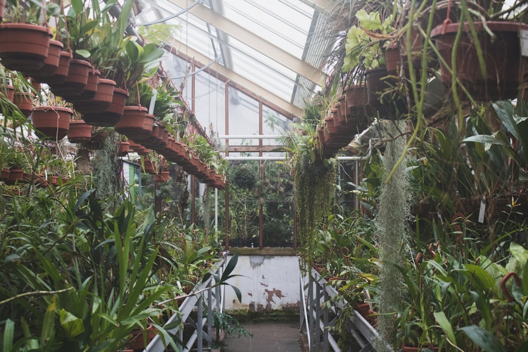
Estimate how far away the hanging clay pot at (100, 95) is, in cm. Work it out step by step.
Endpoints: (81, 113), (114, 81)
Actual size: about 20.1 cm
Size in pixels = sqrt((114 - 81)^2 + (113 - 81)^2) = 46 px
Focal length: about 480 px
Depth = focal length * actual size / size in pixels = 480 * 20.1 / 46 = 209.7 cm
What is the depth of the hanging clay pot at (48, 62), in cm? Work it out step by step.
Endpoints: (62, 43), (34, 79)
Actual size: about 16.2 cm
Size in pixels = sqrt((62 - 34)^2 + (79 - 43)^2) = 46 px
Depth = focal length * actual size / size in pixels = 480 * 16.2 / 46 = 169.0 cm
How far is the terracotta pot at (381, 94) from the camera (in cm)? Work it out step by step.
Endpoints: (378, 67), (392, 120)
Actual size: about 21.1 cm
Size in pixels = sqrt((392 - 378)^2 + (120 - 67)^2) = 55 px
Depth = focal length * actual size / size in pixels = 480 * 21.1 / 55 = 184.1 cm
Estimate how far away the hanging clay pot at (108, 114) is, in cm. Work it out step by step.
Endpoints: (88, 123), (127, 90)
Actual size: about 24.0 cm
Size in pixels = sqrt((127 - 88)^2 + (123 - 90)^2) = 51 px
Depth = focal length * actual size / size in pixels = 480 * 24.0 / 51 = 225.9 cm
